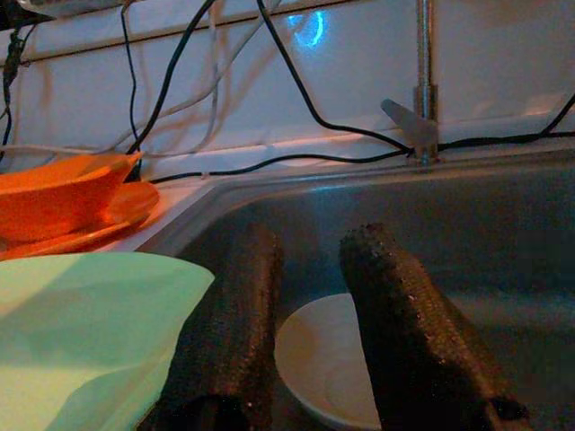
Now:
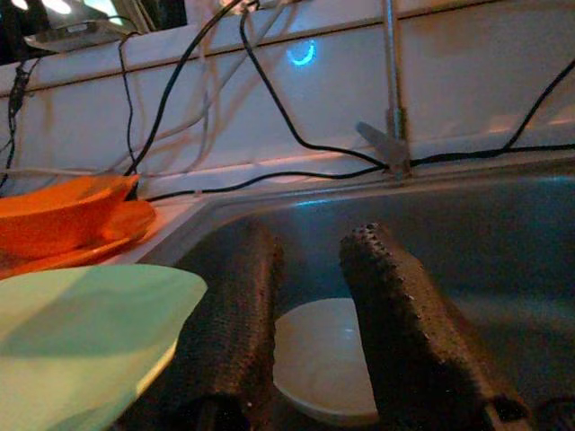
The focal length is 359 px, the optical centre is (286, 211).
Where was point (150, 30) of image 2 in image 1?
out of view
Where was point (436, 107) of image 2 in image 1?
[468, 86]
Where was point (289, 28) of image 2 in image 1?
out of view
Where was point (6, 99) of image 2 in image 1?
[1, 69]
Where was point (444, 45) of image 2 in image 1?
[482, 15]
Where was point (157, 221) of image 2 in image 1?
[161, 204]
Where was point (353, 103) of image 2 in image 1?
[376, 80]
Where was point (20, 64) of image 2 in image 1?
[15, 30]
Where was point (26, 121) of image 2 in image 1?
[23, 95]
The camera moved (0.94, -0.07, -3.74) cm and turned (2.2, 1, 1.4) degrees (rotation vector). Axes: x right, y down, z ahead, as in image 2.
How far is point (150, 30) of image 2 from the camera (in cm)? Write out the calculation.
In image 1: out of view, so can't triangulate
Depth ≈ 53.0 cm
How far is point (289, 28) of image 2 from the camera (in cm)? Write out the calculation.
In image 1: out of view, so can't triangulate
Depth ≈ 45.6 cm
